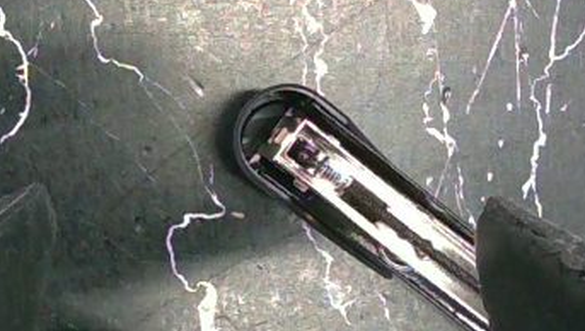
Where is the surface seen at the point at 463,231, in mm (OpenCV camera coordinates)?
(47, 18, 208)

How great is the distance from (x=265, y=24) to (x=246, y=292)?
0.248ft

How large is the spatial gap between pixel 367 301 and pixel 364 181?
0.047 meters

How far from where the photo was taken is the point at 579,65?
0.746ft

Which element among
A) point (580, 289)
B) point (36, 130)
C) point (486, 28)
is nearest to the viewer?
point (580, 289)

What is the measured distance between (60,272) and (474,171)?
4.82 inches

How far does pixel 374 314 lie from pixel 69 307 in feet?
0.287

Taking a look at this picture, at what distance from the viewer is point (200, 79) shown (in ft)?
0.660

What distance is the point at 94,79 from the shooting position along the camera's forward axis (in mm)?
195

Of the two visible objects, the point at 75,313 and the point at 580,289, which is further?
the point at 75,313

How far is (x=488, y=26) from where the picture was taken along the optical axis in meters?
0.219

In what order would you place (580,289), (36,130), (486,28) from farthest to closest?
(486,28)
(36,130)
(580,289)

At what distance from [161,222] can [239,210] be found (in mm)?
22

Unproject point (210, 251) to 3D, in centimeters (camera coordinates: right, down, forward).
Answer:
(-2.3, 2.4, 20.8)

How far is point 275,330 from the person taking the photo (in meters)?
0.215

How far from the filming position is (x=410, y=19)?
21.3 cm

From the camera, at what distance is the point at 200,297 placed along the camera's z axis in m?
0.209

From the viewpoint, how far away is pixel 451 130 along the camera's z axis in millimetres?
220

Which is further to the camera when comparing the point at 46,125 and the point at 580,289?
the point at 46,125

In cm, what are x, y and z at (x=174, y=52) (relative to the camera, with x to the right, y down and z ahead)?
(-3.2, -3.1, 19.9)

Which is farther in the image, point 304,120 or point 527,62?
point 527,62

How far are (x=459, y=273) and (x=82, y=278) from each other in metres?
0.103

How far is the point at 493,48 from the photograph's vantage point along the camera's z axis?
22.0 cm
